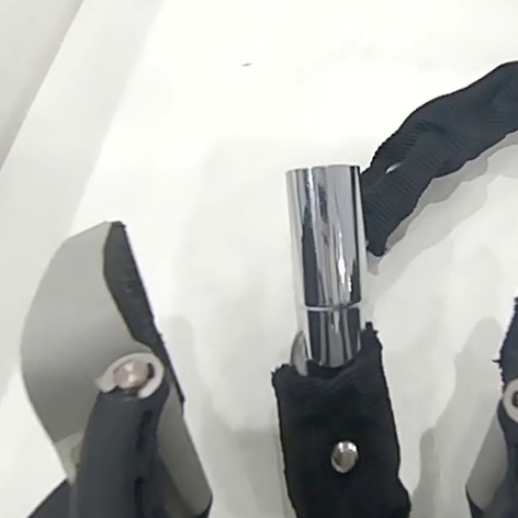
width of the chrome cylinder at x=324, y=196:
0.017 m
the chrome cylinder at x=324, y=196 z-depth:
0.122 m
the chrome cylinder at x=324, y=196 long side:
0.047 m
